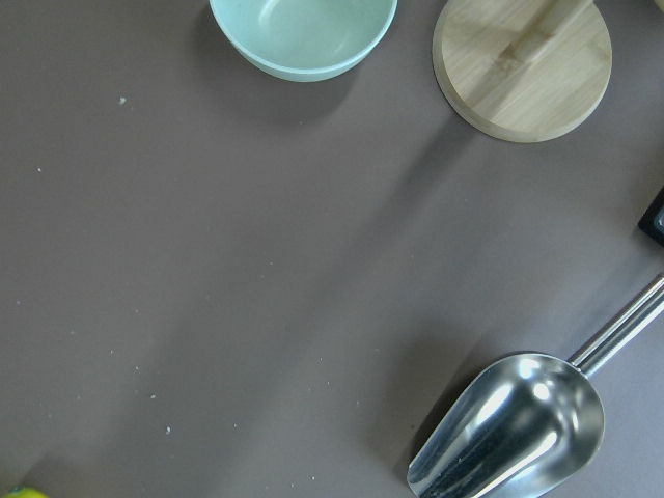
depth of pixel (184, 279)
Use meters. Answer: Looks like 0.365 meters.
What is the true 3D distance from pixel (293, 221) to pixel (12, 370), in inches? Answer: Around 9.2 inches, point to point.
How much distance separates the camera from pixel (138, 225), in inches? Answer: It's about 14.4 inches away.
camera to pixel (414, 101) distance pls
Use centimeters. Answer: 39.2 centimeters or so.
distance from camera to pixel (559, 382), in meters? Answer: Estimated at 0.339 meters.
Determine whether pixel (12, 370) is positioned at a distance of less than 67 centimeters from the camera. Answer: Yep.
